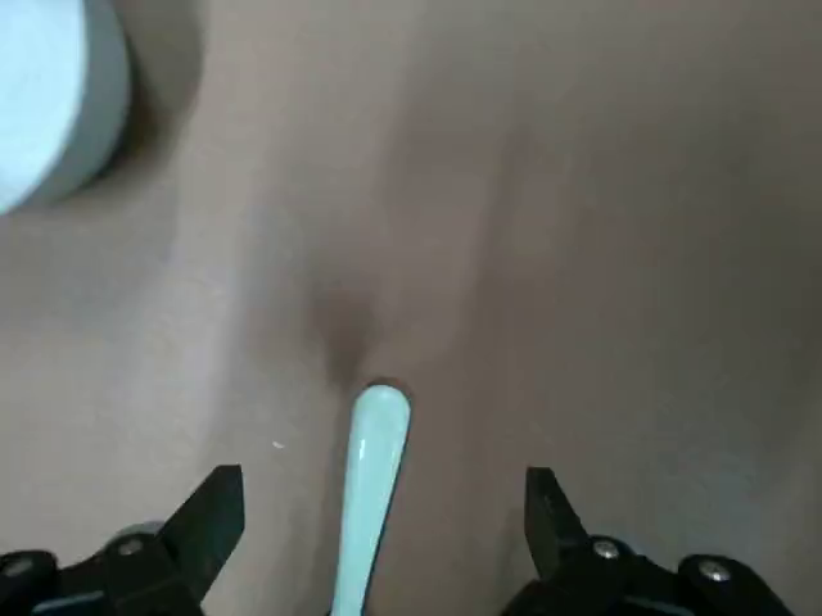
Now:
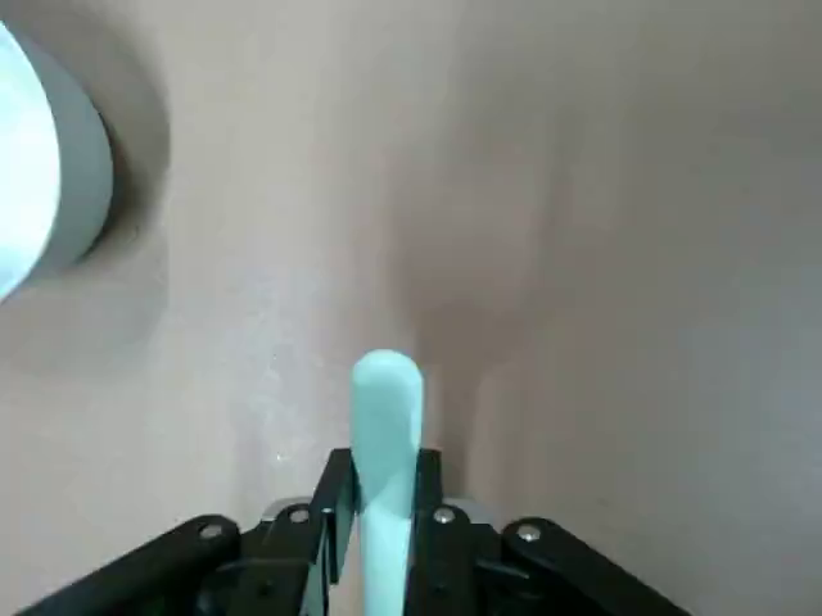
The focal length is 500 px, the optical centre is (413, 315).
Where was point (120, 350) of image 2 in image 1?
[106, 301]
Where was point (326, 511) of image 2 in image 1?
on the gripper
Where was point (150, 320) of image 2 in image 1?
[148, 272]
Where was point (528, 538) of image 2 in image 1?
on the gripper
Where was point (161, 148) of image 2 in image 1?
[190, 83]
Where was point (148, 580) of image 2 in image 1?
on the gripper
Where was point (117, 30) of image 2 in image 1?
out of view
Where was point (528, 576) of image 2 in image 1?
on the gripper
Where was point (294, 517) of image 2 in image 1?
on the gripper
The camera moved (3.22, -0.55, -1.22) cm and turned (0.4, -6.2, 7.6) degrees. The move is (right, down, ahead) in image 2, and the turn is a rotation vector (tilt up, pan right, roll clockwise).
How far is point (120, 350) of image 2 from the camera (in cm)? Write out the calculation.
Match in image 1: (106, 301)
Lens distortion: small
With the camera's turn undone = (106, 301) rotated by (-0.4, 6.2, -7.6) degrees = (177, 340)
Disparity in x = 177 - 120 = 57 px
Pixels from centre = 177 - 413 = -236 px
Depth = (focal length × move right - pixels from centre × move ahead) / disparity = (500 × 3.22 - (-236) × (-1.22)) / 57 = (1610 - 287.92) / 57 = 1322.08 / 57 = 23.2 cm
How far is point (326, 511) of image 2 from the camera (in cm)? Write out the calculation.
Match in image 1: it moves with the camera, so can't triangulate
Depth ≈ 11.4 cm
